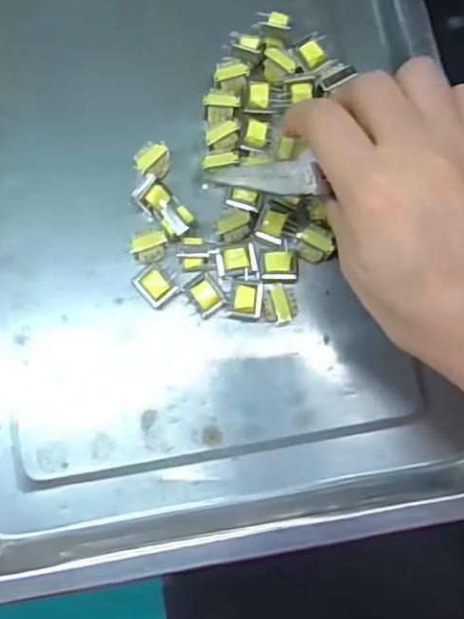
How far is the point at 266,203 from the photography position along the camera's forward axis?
297mm

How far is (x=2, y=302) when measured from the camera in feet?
0.966

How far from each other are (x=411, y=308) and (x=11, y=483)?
205 mm

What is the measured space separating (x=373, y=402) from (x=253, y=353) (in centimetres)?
6.4

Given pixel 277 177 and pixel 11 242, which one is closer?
pixel 277 177

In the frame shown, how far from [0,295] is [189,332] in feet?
0.328

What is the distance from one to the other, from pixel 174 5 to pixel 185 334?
19.6 cm

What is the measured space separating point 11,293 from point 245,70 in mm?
172

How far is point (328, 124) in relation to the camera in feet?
0.732

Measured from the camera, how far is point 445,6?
326mm

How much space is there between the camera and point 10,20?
311 millimetres

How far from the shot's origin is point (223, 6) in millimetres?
325

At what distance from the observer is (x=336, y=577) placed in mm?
432

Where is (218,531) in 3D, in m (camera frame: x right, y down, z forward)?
(-0.007, 0.105, 0.288)

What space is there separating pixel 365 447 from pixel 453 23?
24.2 centimetres

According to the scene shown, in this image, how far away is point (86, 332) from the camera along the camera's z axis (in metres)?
0.297

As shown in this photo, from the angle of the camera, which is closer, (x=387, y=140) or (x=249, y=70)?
(x=387, y=140)

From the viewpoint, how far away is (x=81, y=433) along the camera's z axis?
0.291 m

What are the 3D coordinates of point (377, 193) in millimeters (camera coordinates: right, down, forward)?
(54, -43, 213)

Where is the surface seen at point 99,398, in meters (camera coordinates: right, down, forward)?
(-0.067, 0.044, 0.294)

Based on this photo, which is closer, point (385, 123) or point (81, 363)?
point (385, 123)
